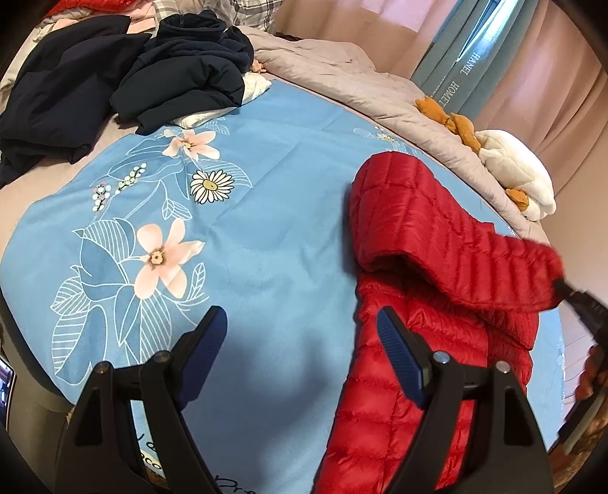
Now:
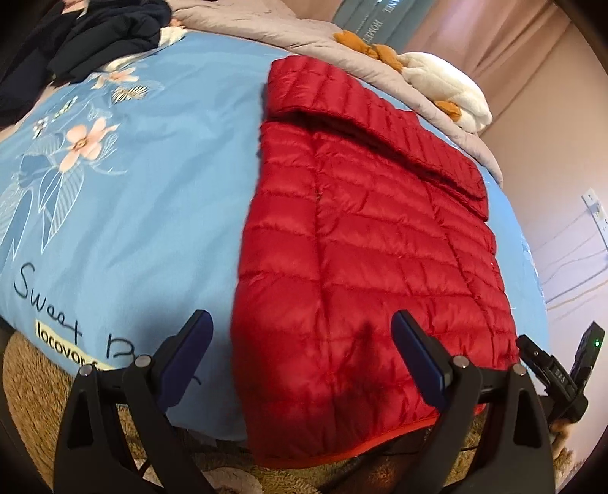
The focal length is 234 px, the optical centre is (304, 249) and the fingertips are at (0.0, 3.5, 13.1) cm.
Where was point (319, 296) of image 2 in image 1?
[383, 469]
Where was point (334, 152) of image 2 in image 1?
[423, 321]
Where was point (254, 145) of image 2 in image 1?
[351, 305]
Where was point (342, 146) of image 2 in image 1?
[431, 309]
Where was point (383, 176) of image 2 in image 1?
[457, 341]
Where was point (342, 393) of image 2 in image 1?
out of view
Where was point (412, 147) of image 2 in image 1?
[487, 287]
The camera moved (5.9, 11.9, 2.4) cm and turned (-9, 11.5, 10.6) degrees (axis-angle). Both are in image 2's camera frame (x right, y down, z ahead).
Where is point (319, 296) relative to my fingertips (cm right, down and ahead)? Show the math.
Match in image 1: (383, 469)
Lens distortion: too large to triangulate
Estimated depth ≈ 13.6 cm
Right of the camera = (x - centre x) * depth / focal length = (319 - 304) * 13.6 / 234 = 0.9 cm
Down from the camera = (y - centre y) * depth / focal length = (296 - 249) * 13.6 / 234 = 2.7 cm
Offset = (right, down, depth) - fingertips = (0.9, 2.7, 13.6) - (0.0, 3.5, 13.1) = (0.9, -0.8, 0.5) cm
Between the fingers? maybe
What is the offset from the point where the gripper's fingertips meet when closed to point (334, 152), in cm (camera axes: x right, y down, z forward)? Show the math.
Match in image 1: (423, 321)
Lens distortion: too large to triangulate
Estimated depth ≈ 22.2 cm
Right of the camera ≈ 3.0 cm
Down from the camera ≈ -9.8 cm
Offset = (right, down, depth) - fingertips = (3.0, -9.8, 22.2) - (0.0, 3.5, 13.1) = (3.0, -13.3, 9.1) cm
Between the fingers? no
